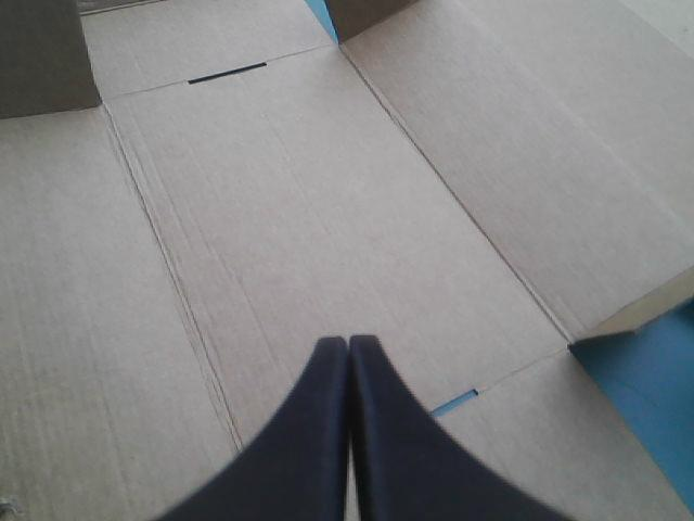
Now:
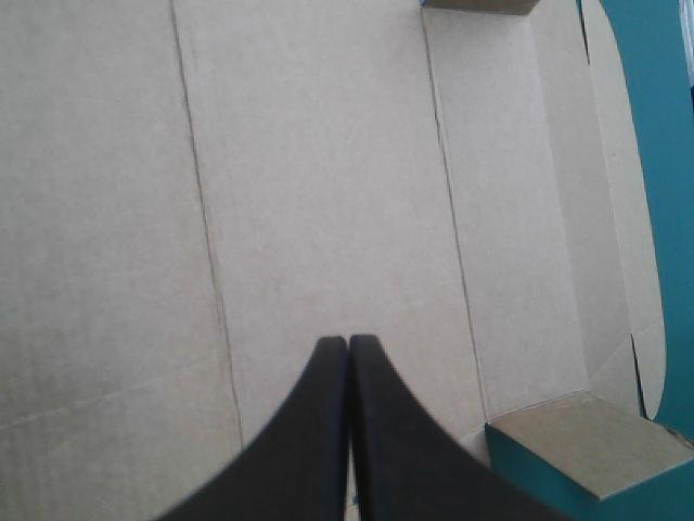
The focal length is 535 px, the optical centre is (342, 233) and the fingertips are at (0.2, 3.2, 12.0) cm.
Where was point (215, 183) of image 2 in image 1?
[168, 228]
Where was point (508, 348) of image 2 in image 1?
[561, 257]
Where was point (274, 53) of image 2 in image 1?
[203, 133]
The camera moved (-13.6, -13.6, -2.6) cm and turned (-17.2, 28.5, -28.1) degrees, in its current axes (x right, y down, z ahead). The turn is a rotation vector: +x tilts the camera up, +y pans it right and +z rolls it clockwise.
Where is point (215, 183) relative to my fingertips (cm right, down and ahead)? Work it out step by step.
In image 1: (168, 228)
Lens distortion: small
With the camera's turn undone = (168, 228) rotated by (17.2, -28.5, 28.1) degrees = (-159, -181)
Disparity in x = -159 - 215 = -374 px
Pixels from centre = -159 - 342 = -501 px
Depth = (focal length * move right - pixels from centre * move ahead) / disparity = (535 * (-13.6) - (-501) * (-2.6)) / (-374) = (-7276 - 1302.6) / (-374) = -8578.6 / (-374) = 22.9 cm
Right of the camera = (x - centre x) * depth / focal length = (215 - 342) * 22.9 / 535 = -5.4 cm
Down from the camera = (y - centre y) * depth / focal length = (183 - 233) * 22.9 / 535 = -2.1 cm
From the fingertips = (right, down, depth) - fingertips = (-5.4, -2.1, 22.9) - (0.2, 3.2, 12.0) = (-5.6, -5.3, 10.9) cm
Is that point where the fingertips would close? no
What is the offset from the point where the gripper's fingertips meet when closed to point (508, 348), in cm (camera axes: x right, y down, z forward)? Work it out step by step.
In image 1: (561, 257)
Lens distortion: small
With the camera's turn undone = (561, 257) rotated by (17.2, -28.5, 28.1) degrees = (297, 133)
Disparity in y = 133 - 348 = -215 px
Pixels from centre = 133 - 233 = -100 px
Depth = (focal length * move down - pixels from centre * move ahead) / disparity = (535 * (-13.6) - (-100) * (-2.6)) / (-215) = (-7276 - 260) / (-215) = -7536 / (-215) = 35.1 cm
Right of the camera = (x - centre x) * depth / focal length = (508 - 342) * 35.1 / 535 = 10.9 cm
Down from the camera = (y - centre y) * depth / focal length = (348 - 233) * 35.1 / 535 = 7.5 cm
From the fingertips = (right, down, depth) - fingertips = (10.9, 7.5, 35.1) - (0.2, 3.2, 12.0) = (10.7, 4.3, 23.1) cm
Is that point where the fingertips would close? no
